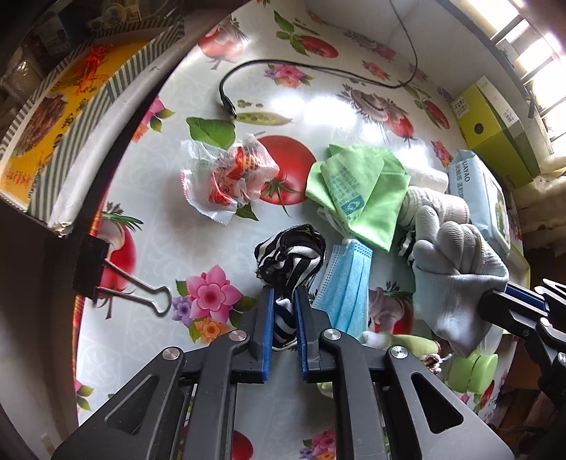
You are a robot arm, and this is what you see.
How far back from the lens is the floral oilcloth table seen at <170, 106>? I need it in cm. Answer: 15.6 cm
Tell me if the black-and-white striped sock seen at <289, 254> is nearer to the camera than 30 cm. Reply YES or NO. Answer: YES
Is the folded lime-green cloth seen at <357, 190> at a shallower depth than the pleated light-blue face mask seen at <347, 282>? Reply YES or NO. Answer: NO
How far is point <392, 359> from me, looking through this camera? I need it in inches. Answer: 2.4 in
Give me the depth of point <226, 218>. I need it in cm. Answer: 13.9 cm
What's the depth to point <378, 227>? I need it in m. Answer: 0.157 m
